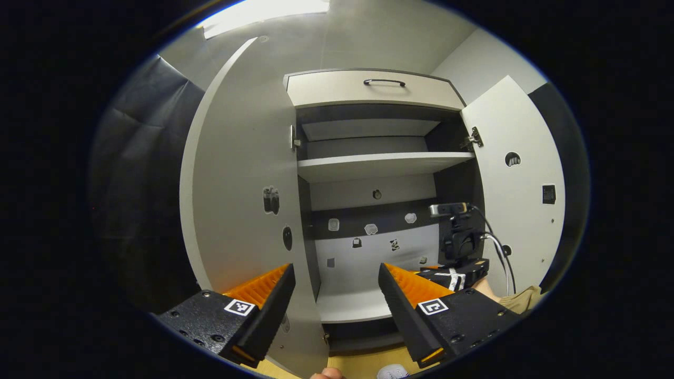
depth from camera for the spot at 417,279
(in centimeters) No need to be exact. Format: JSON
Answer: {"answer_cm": 10}
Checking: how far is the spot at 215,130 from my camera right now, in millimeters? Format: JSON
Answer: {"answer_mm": 95}
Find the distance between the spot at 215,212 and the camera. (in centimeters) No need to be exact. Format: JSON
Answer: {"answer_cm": 10}
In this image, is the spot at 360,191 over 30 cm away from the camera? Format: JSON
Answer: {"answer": true}
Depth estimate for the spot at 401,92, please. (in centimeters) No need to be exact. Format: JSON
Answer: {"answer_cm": 34}
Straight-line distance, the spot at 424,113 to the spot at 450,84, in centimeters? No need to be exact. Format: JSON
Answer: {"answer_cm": 19}
